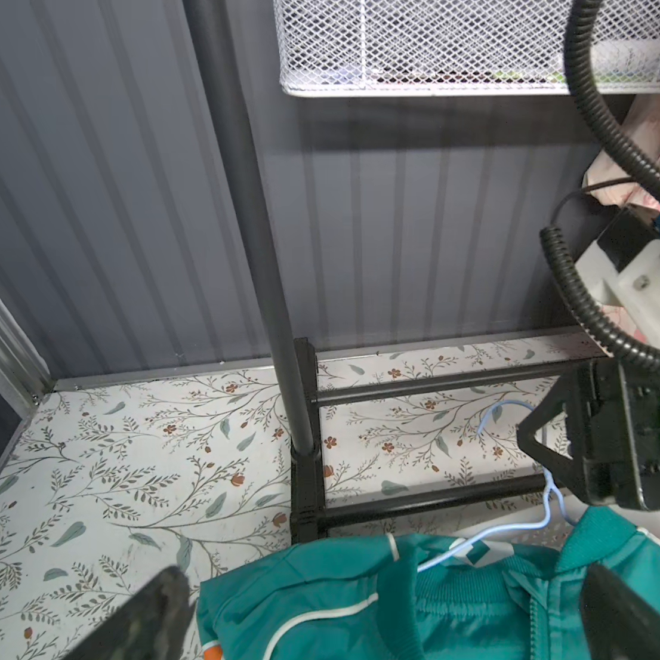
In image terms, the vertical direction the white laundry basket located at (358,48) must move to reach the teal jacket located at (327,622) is down.
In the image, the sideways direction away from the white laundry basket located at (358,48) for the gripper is right.
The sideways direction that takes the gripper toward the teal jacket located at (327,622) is left.
